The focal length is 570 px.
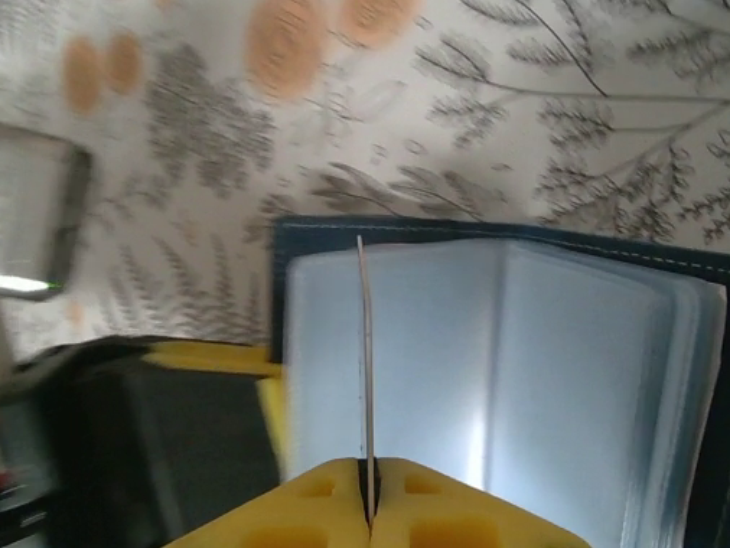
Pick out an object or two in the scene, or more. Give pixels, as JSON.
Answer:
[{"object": "thin credit card", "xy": [370, 401]}]

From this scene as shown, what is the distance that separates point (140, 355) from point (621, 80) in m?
0.148

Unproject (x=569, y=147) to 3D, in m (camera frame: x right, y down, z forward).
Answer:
(0.054, -0.033, 0.148)

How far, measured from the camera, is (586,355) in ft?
0.450

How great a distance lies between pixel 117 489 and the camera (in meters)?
0.144

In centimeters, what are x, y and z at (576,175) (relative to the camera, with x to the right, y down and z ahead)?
(5.6, -2.6, 14.8)

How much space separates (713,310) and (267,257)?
0.153m

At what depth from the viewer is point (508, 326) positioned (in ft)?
0.506

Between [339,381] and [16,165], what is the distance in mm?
96

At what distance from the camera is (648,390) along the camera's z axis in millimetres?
126

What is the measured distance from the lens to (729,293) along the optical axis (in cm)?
11.5

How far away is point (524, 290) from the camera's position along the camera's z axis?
0.494ft

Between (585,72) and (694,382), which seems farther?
(585,72)

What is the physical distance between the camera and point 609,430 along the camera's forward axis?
133 millimetres

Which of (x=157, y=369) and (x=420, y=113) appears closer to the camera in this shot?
(x=157, y=369)

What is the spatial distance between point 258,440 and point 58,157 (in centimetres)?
8.9

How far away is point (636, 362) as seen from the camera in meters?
0.127
